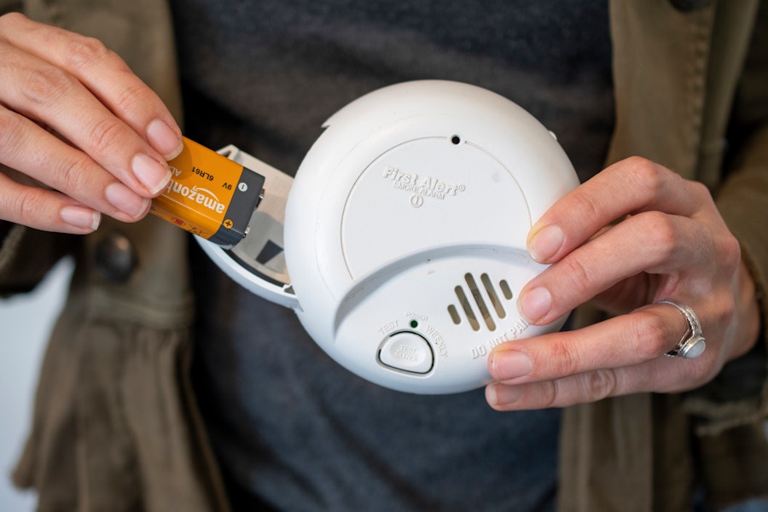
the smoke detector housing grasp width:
0.110 m
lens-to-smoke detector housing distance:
0.322 m
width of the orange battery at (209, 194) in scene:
0.029 m
